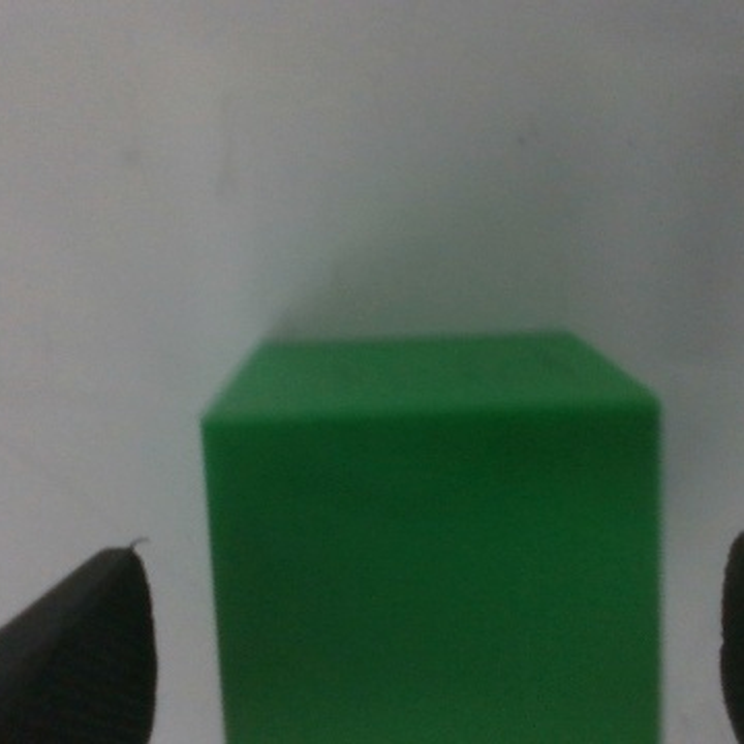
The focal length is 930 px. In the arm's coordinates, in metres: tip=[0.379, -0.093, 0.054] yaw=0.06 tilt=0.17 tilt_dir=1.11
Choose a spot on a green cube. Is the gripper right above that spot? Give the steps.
Green cube: pixel (435, 463)
Spot straight below the gripper: (435, 616)
Error right in the picture: about -0.001 m
Error up in the picture: about 0.022 m
Picture right, in the arm's axes = (cos(yaw), sin(yaw)) = (cos(0.06), sin(0.06)) = (0.998, 0.060)
Picture up, in the arm's axes = (-sin(yaw), cos(yaw)) = (-0.060, 0.998)
Move = error right * picture right + error up * picture up = -0.001 * (0.998, 0.060) + 0.022 * (-0.060, 0.998) = (-0.002, 0.022) m
Target = tip + move = (0.379, -0.093) + (-0.002, 0.022) = (0.377, -0.071) m
Distance to move = sqrt((-0.002)^2 + 0.022^2) = 0.022 m
Lined up (within 0.02 m)? 0.022 >= 0.02, so no
